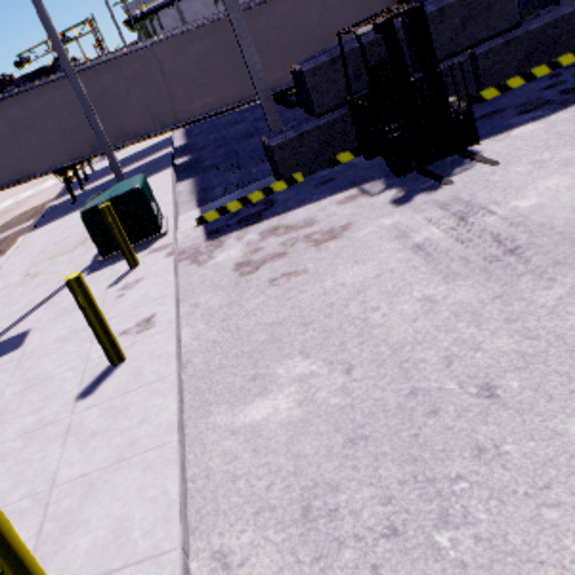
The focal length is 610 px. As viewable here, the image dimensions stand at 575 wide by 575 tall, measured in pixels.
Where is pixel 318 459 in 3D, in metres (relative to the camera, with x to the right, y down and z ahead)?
(0.20, 1.29, 4.56)

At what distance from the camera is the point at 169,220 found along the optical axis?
12.7m

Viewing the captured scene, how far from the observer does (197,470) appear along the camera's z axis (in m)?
4.89

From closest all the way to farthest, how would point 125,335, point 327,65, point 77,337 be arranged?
point 125,335 → point 77,337 → point 327,65

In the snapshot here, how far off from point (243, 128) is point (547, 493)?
76.4ft

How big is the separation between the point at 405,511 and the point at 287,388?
1.93 meters

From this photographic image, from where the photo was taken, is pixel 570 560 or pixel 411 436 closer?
pixel 570 560

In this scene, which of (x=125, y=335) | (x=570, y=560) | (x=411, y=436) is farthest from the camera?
(x=125, y=335)

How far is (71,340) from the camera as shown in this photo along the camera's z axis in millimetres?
8324

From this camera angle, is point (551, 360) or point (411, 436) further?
point (551, 360)

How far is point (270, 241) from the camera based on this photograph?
31.2 feet

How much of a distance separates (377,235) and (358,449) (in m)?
4.11

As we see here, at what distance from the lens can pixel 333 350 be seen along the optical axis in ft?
19.4

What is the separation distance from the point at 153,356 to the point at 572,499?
14.9ft

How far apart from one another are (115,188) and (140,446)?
798 cm

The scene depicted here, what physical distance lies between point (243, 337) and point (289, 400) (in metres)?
1.60

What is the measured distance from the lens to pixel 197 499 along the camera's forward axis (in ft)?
15.0

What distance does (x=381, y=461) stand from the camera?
4335mm

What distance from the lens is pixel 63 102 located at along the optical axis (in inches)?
765

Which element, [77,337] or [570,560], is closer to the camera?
[570,560]

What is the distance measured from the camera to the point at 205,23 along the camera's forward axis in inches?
769

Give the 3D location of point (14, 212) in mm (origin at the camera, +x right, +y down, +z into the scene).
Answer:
(-13163, -3561, 27937)

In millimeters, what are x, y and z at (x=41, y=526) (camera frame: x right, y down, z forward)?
(-2027, 1965, 4627)
